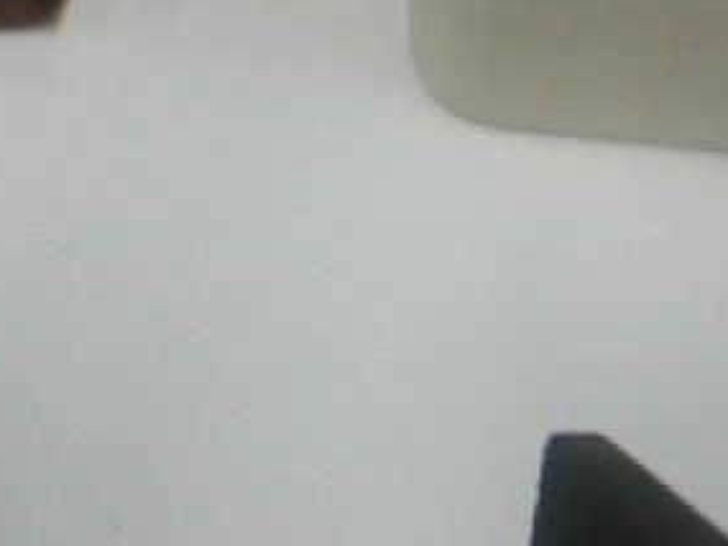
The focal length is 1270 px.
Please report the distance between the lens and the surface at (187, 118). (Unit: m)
0.412 meters
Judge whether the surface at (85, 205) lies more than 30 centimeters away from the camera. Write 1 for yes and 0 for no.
1
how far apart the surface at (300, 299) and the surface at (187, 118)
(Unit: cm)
7.5 centimeters
